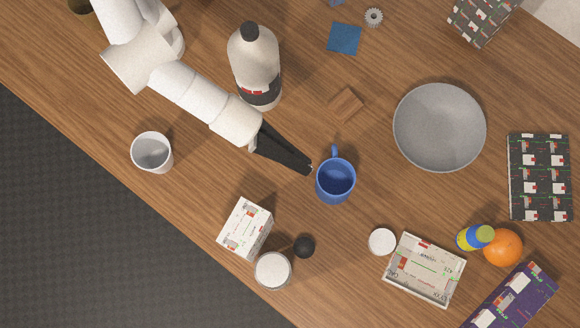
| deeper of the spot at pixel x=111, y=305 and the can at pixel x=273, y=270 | The spot at pixel x=111, y=305 |
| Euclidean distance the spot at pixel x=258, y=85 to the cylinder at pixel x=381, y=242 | 0.38 metres |
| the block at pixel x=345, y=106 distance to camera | 1.29 metres |
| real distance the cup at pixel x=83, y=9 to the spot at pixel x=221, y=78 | 0.32 metres |
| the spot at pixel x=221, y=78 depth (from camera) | 1.33 metres |
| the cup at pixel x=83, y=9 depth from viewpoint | 1.33 metres |
